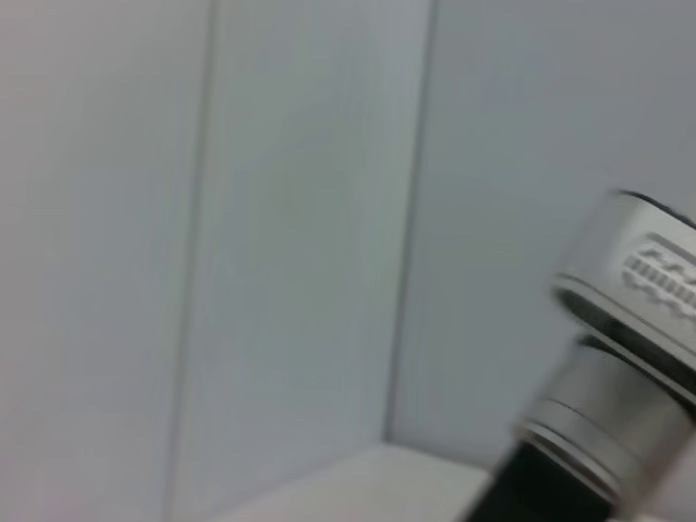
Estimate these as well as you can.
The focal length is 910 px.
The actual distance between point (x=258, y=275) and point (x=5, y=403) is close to 0.28 meters.
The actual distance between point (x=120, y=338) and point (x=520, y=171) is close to 0.50 meters.
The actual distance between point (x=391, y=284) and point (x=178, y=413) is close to 0.38 meters.
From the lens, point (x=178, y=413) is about 0.72 meters away.
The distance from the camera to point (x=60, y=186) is 0.57 meters.
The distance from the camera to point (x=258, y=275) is 0.79 meters.
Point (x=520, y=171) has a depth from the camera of 0.97 meters.
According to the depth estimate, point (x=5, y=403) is 0.56 meters from the camera.
